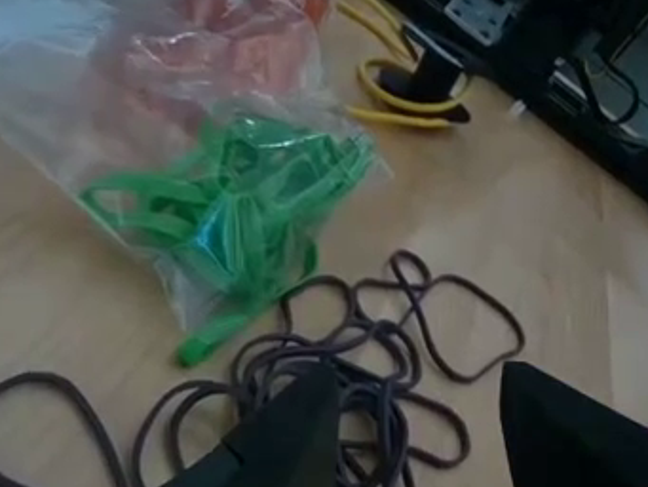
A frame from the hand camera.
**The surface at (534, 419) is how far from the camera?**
3.4 in

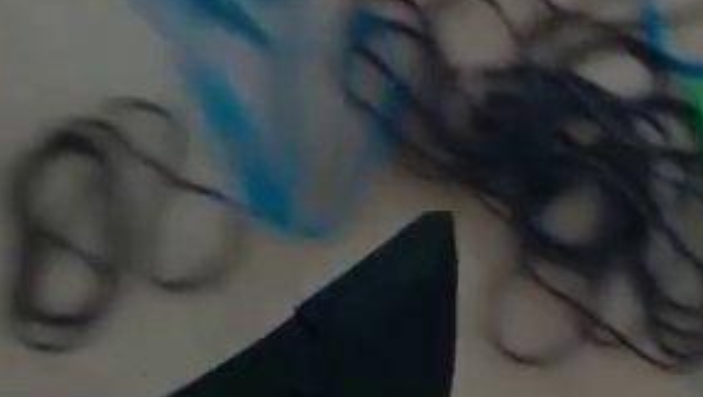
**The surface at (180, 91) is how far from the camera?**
11.5 in

